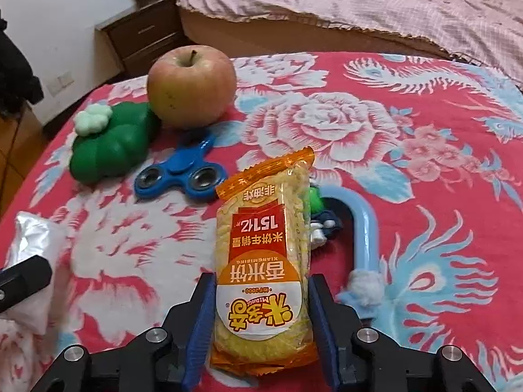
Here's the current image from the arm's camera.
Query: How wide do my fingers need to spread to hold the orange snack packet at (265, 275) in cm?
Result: 4.0
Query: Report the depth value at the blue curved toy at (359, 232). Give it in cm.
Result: 12.6
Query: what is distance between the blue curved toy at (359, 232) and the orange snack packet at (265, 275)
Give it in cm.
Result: 4.9
